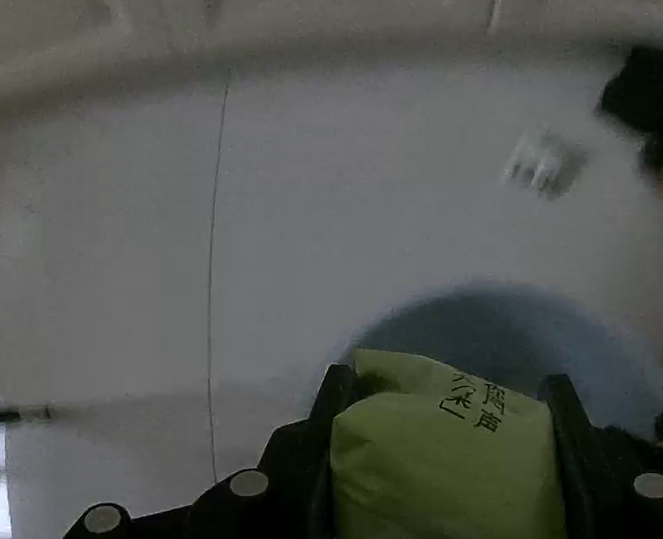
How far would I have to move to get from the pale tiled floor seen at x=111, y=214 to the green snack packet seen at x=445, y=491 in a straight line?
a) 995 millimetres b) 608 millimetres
b
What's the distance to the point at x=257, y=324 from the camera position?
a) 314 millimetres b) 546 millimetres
b
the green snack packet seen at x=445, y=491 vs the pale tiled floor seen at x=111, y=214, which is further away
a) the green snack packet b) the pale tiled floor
b
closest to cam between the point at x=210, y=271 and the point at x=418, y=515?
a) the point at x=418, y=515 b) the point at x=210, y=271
a
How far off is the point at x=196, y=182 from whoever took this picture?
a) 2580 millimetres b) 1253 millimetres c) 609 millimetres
c
